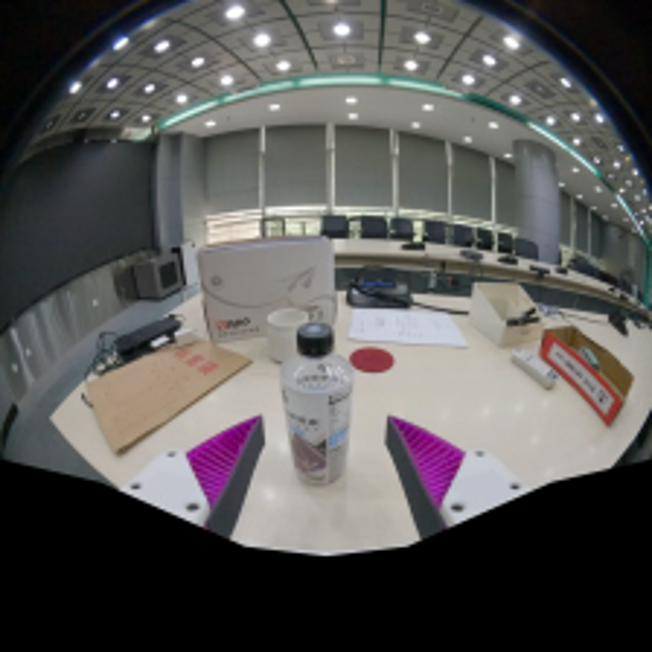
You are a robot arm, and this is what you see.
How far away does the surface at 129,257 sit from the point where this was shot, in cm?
296.1

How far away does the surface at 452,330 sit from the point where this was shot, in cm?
62.3

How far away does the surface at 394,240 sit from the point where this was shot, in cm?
472.9

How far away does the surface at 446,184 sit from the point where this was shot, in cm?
455.0

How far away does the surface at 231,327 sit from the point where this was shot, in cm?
56.9

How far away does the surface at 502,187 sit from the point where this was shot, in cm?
447.3

